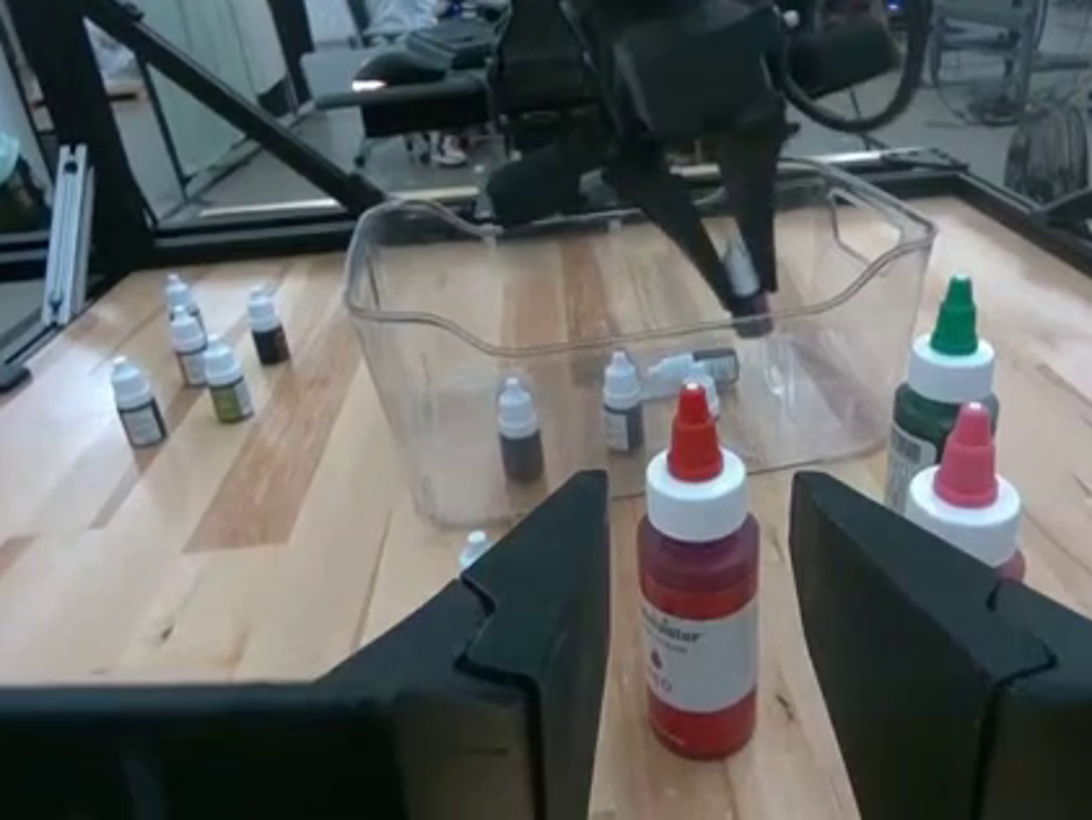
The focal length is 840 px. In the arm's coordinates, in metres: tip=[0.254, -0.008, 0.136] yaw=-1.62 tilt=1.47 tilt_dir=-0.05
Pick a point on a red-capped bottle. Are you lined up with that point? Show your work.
Red-capped bottle: pixel (701, 535)
Where the gripper would land, going straight down: below the picture
Error right in the picture ≈ 0.010 m
Error up in the picture ≈ 0.087 m
Picture right, in the arm's axes = (cos(yaw), sin(yaw)) = (cos(-1.62), sin(-1.62)) = (-0.049, -0.999)
Picture up, in the arm's axes = (-sin(yaw), cos(yaw)) = (0.999, -0.049)
Move = error right * picture right + error up * picture up = 0.010 * (-0.049, -0.999) + 0.087 * (0.999, -0.049) = (0.086, -0.014) m
New position = tip + move = (0.254, -0.008) + (0.086, -0.014) = (0.340, -0.022) m
Length of the move = sqrt(0.086^2 + (-0.014)^2) = 0.087 m
Lined up (within 0.02 m)? 0.087 >= 0.02, so no
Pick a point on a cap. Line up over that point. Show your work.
Cap: pixel (517, 413)
Where the gripper would land, going straight down: below the picture
Error right in the picture ≈ -0.050 m
Error up in the picture ≈ 0.190 m
Picture right, in the arm's axes = (cos(yaw), sin(yaw)) = (cos(-1.62), sin(-1.62)) = (-0.049, -0.999)
Picture up, in the arm's axes = (-sin(yaw), cos(yaw)) = (0.999, -0.049)
Move = error right * picture right + error up * picture up = -0.050 * (-0.049, -0.999) + 0.190 * (0.999, -0.049) = (0.192, 0.041) m
New position = tip + move = (0.254, -0.008) + (0.192, 0.041) = (0.446, 0.033) m
Length of the move = sqrt(0.192^2 + 0.041^2) = 0.196 m
Lined up before moving (within 0.02 m)? 0.196 >= 0.02, so no
